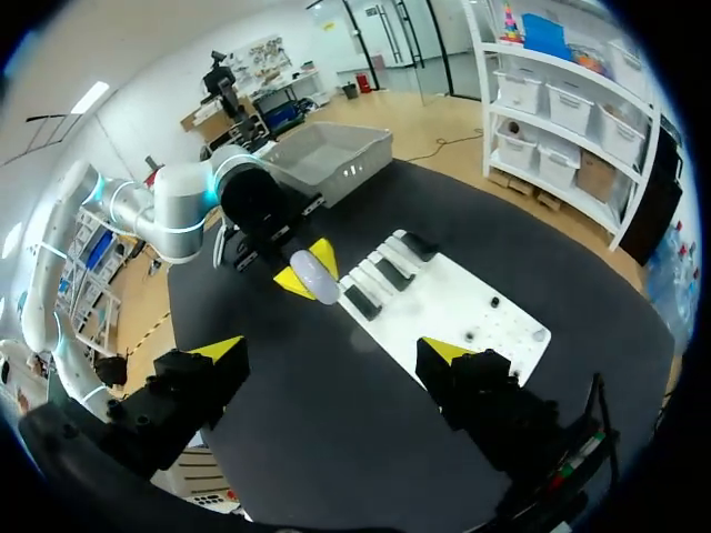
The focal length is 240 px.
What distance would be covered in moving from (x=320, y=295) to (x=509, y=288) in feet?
0.849

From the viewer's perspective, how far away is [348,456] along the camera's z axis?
0.208m

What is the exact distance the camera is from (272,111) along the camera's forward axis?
9.948 feet

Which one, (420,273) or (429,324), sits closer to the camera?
(429,324)

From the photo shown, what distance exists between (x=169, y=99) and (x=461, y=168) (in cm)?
395.8

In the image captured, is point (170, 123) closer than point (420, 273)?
No

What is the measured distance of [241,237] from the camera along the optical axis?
0.540 meters

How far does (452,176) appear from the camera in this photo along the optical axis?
153.2cm

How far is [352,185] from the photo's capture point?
498 millimetres

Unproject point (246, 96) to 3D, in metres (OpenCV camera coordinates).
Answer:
(-1.338, -2.304, 2.530)

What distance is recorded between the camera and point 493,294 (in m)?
0.265

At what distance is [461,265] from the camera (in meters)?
0.313

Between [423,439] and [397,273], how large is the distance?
22.0cm

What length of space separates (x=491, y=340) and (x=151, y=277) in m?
3.016

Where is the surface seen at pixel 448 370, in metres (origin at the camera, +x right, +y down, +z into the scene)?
(0.039, 0.041, 0.072)

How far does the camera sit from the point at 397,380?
25.2 centimetres

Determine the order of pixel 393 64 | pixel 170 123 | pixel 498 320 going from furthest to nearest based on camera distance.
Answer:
1. pixel 393 64
2. pixel 170 123
3. pixel 498 320

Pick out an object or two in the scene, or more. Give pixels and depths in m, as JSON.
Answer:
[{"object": "case", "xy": [314, 278], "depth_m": 0.198}, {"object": "grey box", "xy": [334, 157], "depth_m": 0.642}, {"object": "board", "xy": [444, 300], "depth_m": 0.288}]
